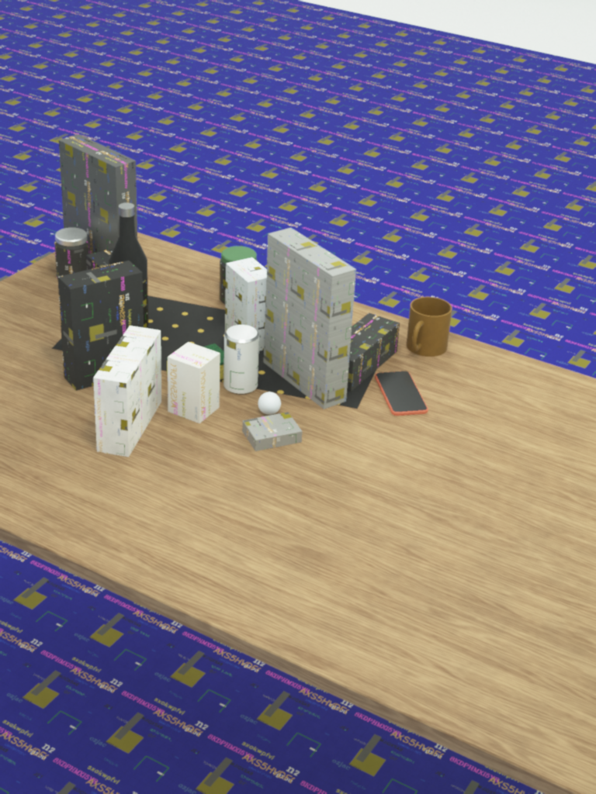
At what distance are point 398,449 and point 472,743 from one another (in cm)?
71.0

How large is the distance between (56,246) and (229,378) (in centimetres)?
59.0

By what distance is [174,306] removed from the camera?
111.13 inches

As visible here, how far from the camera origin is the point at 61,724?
278.5cm

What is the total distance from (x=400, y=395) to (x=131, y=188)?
75.1cm

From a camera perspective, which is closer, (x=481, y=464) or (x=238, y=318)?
(x=481, y=464)

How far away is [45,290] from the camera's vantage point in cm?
286.0

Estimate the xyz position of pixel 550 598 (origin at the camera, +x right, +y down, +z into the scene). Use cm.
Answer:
(39.9, 31.8, 207.0)

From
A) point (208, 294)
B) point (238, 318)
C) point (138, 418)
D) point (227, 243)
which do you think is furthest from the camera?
point (227, 243)

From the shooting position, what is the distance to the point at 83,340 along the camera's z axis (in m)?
2.47

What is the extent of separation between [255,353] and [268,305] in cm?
11.6

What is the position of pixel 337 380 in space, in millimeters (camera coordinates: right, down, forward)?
(74, -32, 2487)

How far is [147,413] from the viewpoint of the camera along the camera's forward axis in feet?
7.93

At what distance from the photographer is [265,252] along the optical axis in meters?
4.74

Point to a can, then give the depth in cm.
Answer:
(240, 359), 248.8 cm

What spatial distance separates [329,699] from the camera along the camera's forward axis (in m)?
2.88

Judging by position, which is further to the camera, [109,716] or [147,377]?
[109,716]

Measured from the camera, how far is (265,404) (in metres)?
2.46

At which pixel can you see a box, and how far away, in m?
(272, 431), 2.387 m
